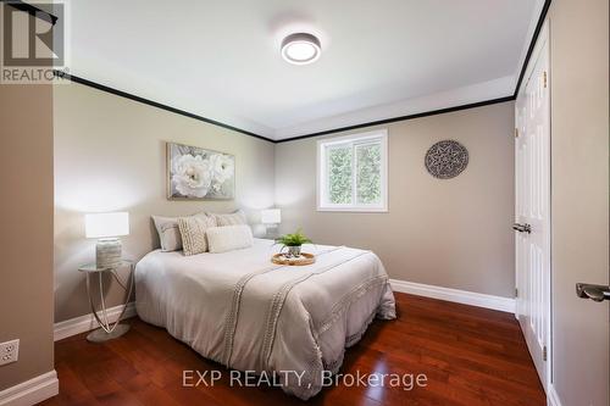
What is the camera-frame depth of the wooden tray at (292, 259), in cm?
214.3
